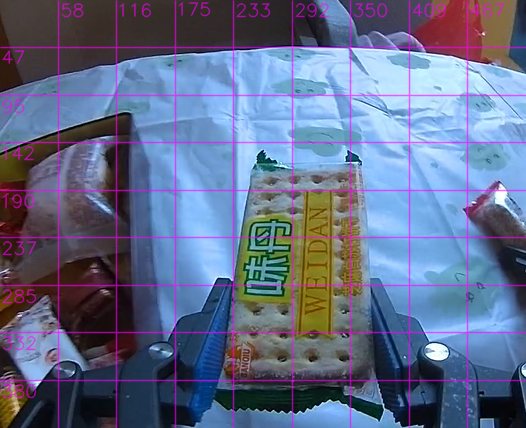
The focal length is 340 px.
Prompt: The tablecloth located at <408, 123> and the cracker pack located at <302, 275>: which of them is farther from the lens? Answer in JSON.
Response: {"answer": "tablecloth"}

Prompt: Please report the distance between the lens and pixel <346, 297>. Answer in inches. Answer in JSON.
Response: {"answer_in": 4.1}

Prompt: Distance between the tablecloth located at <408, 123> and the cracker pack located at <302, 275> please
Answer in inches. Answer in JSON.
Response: {"answer_in": 11.5}

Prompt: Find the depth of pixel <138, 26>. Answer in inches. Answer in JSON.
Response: {"answer_in": 47.8}

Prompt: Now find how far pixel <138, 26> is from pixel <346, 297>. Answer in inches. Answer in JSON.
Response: {"answer_in": 58.8}

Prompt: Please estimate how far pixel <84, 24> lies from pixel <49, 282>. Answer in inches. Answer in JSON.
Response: {"answer_in": 57.9}

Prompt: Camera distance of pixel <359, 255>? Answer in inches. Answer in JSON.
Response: {"answer_in": 4.4}

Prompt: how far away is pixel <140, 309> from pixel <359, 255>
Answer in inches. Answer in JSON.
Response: {"answer_in": 4.2}

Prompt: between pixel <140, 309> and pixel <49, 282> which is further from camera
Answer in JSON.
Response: {"answer": "pixel <49, 282>"}

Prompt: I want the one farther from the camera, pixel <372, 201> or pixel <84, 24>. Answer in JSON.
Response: {"answer": "pixel <84, 24>"}

